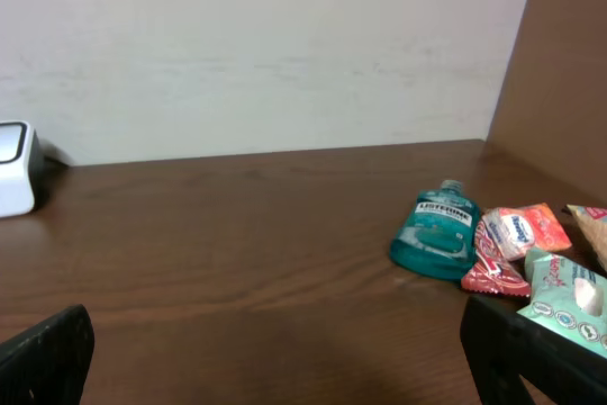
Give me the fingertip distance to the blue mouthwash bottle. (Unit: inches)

12.1

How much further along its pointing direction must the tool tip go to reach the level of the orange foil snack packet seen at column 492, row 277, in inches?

7.8

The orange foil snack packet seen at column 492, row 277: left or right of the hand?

right

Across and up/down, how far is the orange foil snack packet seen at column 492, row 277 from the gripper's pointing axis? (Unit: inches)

right 7.9 / down 5.0

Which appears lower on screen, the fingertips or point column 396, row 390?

point column 396, row 390

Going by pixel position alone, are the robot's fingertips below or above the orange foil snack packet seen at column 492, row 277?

below

